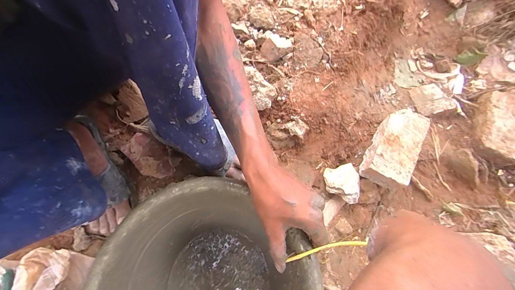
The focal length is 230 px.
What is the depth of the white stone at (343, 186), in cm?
49.1
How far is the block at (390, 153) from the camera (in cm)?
48.6
